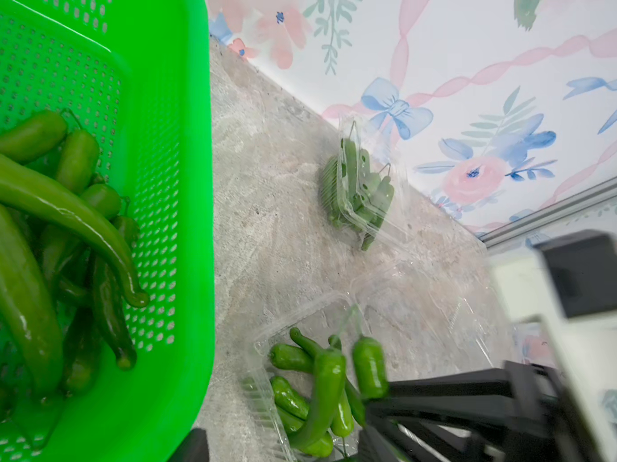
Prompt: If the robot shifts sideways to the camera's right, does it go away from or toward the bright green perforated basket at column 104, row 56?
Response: away from

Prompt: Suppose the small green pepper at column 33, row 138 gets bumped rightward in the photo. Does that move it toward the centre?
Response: yes

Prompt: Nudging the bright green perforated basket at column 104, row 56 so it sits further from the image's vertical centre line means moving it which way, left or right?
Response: left

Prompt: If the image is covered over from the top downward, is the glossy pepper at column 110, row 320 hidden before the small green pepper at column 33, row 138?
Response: no

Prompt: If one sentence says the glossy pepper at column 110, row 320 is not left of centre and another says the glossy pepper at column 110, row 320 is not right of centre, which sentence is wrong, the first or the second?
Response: the first

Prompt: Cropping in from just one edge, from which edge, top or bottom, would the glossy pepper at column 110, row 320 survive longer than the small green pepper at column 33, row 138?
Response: top

